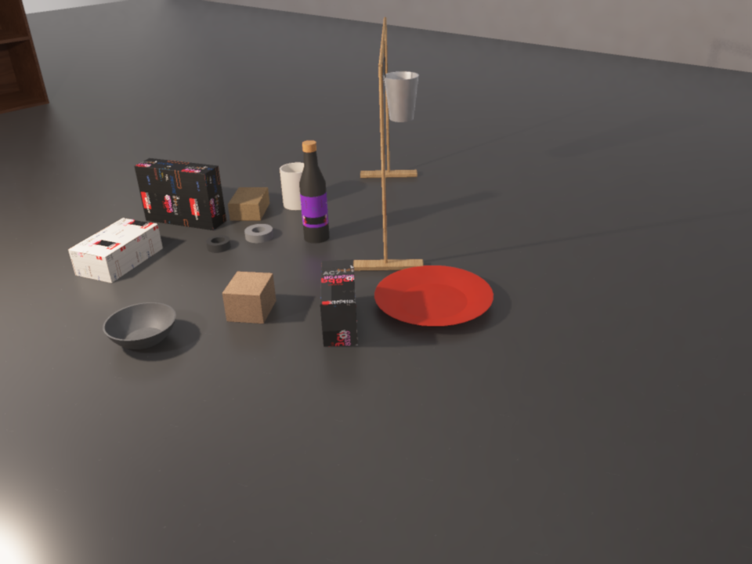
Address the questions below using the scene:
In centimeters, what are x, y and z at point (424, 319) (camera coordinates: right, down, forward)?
(9.1, 7.0, 128.5)

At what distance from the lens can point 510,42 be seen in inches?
139.99

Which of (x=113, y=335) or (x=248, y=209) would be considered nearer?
(x=113, y=335)

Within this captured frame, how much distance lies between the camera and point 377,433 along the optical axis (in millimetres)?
1028

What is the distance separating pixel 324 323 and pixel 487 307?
312 mm

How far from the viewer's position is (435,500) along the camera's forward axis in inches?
35.89

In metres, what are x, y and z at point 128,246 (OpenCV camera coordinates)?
(-0.534, -0.077, 1.486)

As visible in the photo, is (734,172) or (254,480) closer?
(254,480)

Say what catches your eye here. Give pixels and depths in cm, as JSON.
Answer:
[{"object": "box", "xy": [181, 193], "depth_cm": 165.0}, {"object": "cup", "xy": [401, 95], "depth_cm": 163.8}]

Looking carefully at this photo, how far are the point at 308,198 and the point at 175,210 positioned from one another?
0.370m

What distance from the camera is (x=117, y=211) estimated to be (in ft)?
5.869

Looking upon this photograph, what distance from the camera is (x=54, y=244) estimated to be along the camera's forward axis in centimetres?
163.3

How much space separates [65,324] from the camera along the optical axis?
132.0 centimetres

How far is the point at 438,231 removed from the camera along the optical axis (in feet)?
5.338

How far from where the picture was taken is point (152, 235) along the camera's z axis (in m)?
1.551

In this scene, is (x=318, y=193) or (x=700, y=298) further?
(x=318, y=193)

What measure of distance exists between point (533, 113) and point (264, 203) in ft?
3.794

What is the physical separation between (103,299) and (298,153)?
917mm
